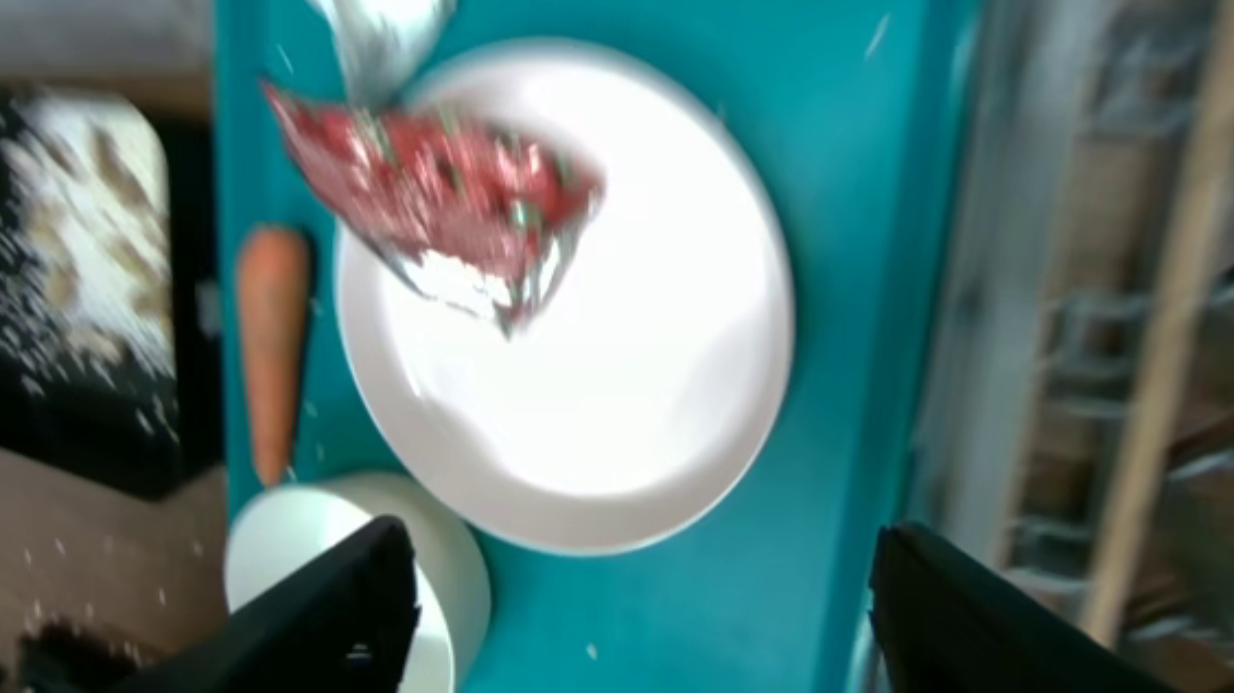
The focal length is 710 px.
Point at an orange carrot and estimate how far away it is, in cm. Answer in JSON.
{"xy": [272, 265], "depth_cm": 30.6}
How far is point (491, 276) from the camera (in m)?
0.26
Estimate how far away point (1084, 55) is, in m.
0.19
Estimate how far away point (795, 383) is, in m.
0.25
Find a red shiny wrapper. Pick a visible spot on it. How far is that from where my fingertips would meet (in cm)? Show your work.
Where the fingertips would meet: pixel (642, 557), depth ≈ 9.5 cm
Red shiny wrapper: pixel (462, 197), depth ≈ 25.3 cm
Forward = object depth - fingertip depth = 25.3 - 9.5 = 15.8 cm
Right of the fingertips ≈ -6.4 cm
Down from the fingertips ≈ -7.0 cm
Total distance = √(forward² + right² + down²) = √(15.8² + (-6.4)² + (-7.0)²) = 18.4 cm
